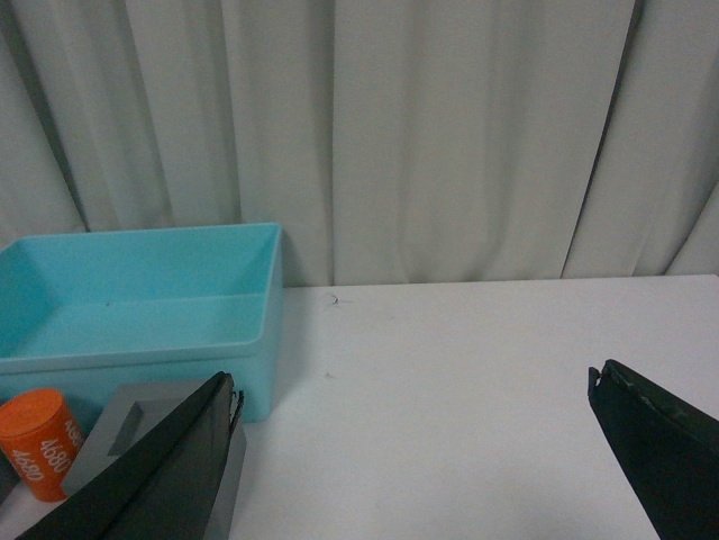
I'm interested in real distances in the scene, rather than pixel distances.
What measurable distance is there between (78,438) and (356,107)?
0.396m

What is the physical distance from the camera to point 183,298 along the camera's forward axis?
591mm

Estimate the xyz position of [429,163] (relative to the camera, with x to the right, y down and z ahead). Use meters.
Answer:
(0.082, -0.132, 0.529)

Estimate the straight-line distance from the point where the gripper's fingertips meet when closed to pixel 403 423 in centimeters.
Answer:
33.9

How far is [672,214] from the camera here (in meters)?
0.577

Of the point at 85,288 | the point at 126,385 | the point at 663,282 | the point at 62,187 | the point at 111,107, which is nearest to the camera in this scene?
the point at 126,385

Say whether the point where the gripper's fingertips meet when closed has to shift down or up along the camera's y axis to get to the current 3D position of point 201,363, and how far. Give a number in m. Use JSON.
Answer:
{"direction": "down", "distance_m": 0.050}

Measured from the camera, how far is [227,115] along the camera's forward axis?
0.498 meters

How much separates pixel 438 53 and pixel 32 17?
0.413 m

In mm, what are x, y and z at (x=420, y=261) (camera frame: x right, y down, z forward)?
(82, -19, 613)

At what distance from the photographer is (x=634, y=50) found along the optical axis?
0.454 meters

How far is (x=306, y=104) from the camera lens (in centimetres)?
48.5

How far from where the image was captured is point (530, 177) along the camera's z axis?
1.749ft

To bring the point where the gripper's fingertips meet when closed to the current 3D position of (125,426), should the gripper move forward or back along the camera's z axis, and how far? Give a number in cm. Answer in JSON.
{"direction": "forward", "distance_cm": 21.7}

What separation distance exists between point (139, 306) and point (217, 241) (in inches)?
5.40

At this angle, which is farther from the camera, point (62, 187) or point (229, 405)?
point (62, 187)

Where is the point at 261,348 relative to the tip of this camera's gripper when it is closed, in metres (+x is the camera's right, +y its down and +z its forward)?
(-0.090, 0.038, 0.269)

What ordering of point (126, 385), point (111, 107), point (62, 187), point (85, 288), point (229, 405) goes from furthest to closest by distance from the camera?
point (85, 288) > point (62, 187) > point (111, 107) > point (126, 385) > point (229, 405)

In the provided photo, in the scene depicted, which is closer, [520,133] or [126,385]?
[126,385]

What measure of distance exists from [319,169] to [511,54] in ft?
0.794

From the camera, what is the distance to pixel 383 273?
0.612 meters

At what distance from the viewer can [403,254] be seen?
59.9cm

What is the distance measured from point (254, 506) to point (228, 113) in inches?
15.61

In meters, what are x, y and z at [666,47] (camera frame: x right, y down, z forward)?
(0.309, -0.230, 0.447)

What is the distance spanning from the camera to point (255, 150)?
0.507 metres

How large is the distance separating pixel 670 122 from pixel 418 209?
0.293 metres

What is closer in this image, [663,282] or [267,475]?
[267,475]
